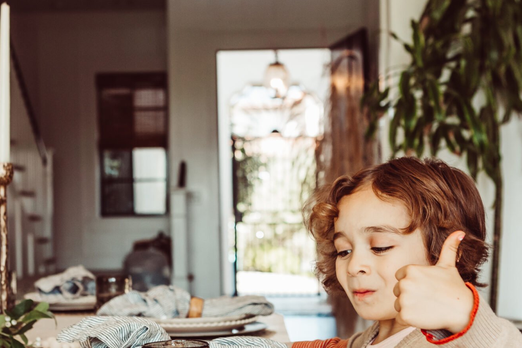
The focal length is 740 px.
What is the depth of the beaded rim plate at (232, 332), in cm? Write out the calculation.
Edge pixels: (172, 337), (264, 323)
True size ≈ 17.0 cm
Size in pixels = sqrt((264 - 172)^2 + (337 - 323)^2) = 93 px
Depth = focal length * true size / size in pixels = 740 * 17.0 / 93 = 135.3 cm
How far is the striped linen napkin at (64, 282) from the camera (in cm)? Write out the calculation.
Edge pixels: (36, 289), (95, 277)
True size ≈ 16.4 cm
Size in pixels = sqrt((95 - 36)^2 + (289 - 277)^2) = 60 px
Depth = focal length * true size / size in pixels = 740 * 16.4 / 60 = 202.3 cm
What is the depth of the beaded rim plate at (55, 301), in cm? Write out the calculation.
Edge pixels: (24, 298), (95, 302)
True size ≈ 18.5 cm
Size in pixels = sqrt((95 - 24)^2 + (302 - 298)^2) = 71 px
Depth = focal length * true size / size in pixels = 740 * 18.5 / 71 = 192.8 cm
